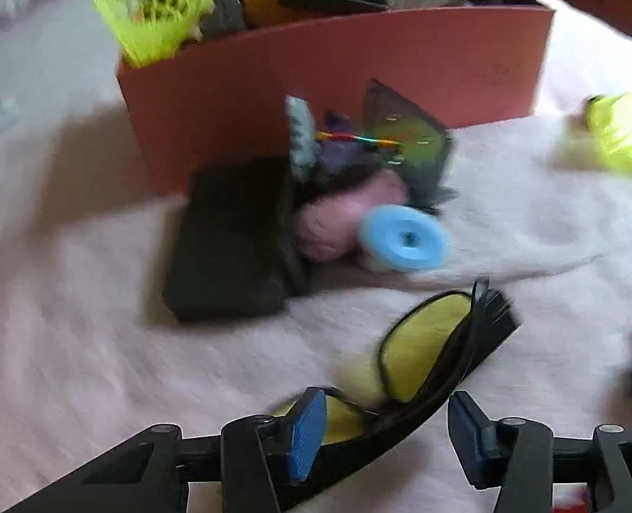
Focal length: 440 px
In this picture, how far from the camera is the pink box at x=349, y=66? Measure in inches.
Roughly 9.6 in.
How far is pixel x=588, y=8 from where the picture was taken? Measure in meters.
About 1.097 m.
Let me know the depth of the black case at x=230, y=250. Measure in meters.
0.211 m or so.
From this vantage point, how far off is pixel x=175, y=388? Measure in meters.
Somewhere near 0.189 m.
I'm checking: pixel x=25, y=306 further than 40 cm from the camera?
No
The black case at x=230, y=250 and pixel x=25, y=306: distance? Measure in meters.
Close to 0.144 m.
